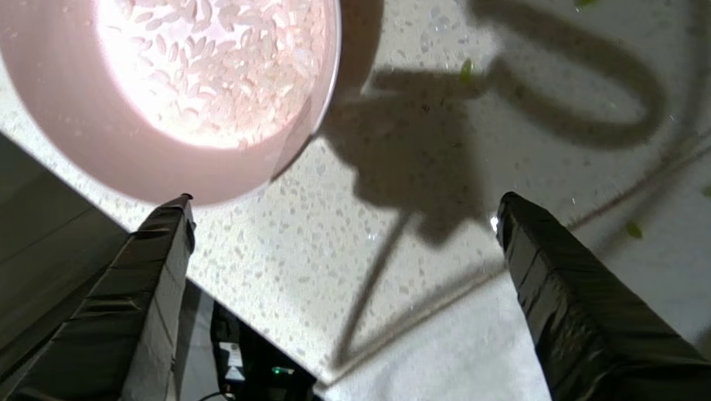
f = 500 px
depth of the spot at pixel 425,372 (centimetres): 24
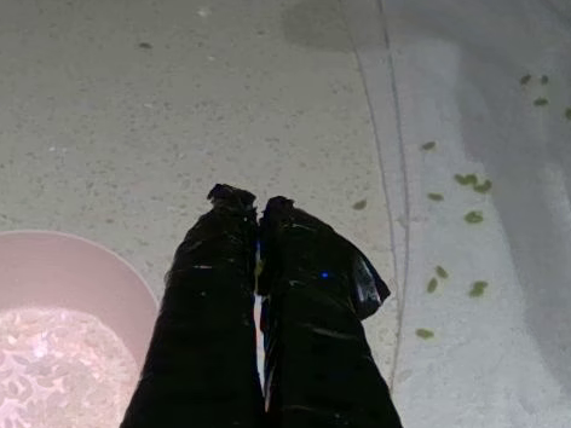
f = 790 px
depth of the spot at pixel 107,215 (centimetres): 42
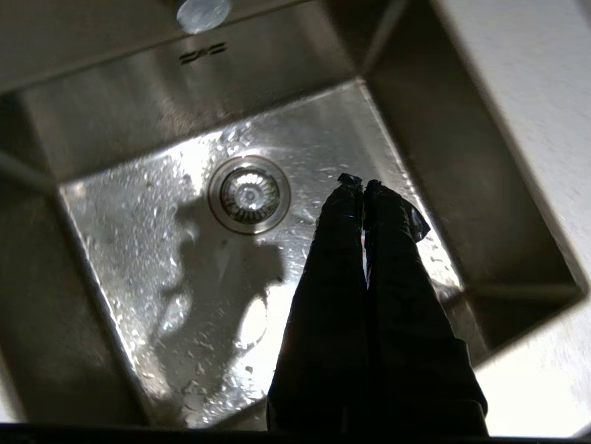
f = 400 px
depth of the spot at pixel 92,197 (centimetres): 57
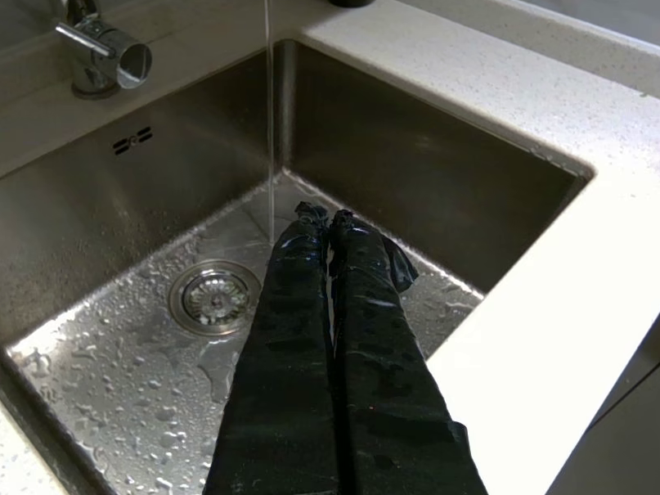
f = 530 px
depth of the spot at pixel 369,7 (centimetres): 73
